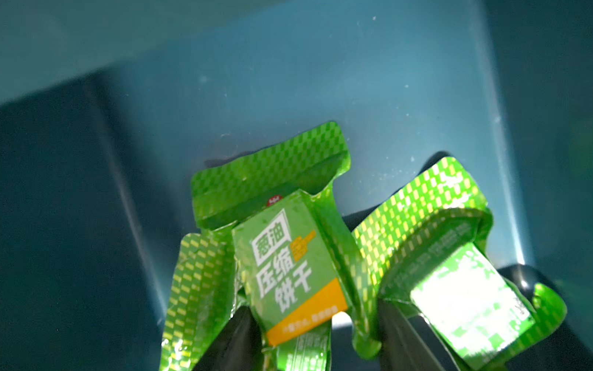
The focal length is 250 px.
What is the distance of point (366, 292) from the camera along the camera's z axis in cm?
8.7

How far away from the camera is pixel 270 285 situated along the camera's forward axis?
0.085 meters

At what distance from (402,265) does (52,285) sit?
133mm

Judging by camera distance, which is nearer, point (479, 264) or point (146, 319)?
point (479, 264)

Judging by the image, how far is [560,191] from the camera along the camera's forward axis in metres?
0.085

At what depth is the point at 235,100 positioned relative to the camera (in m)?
0.117

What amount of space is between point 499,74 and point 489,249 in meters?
0.072

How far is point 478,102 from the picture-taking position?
102mm

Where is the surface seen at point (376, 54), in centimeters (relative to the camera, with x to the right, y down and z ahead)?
(3.6, -5.4, 10.6)

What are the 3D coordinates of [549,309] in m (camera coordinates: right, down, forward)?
(0.101, 0.046, 0.093)

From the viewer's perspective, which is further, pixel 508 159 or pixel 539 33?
pixel 508 159

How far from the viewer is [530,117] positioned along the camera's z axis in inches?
3.52

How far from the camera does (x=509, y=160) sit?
102 millimetres

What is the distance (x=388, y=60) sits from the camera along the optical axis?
4.17 inches

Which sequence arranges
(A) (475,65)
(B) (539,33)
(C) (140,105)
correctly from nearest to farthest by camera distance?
1. (B) (539,33)
2. (A) (475,65)
3. (C) (140,105)

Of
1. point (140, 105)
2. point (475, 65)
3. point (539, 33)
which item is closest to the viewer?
point (539, 33)

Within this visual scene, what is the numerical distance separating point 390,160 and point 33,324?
141 mm

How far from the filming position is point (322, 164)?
109mm

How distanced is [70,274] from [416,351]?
4.90 inches

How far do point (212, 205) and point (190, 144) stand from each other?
3.0cm

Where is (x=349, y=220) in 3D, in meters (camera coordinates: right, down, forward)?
(0.025, 0.015, 0.114)

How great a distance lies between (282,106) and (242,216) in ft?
0.164

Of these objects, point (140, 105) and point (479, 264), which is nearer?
point (479, 264)
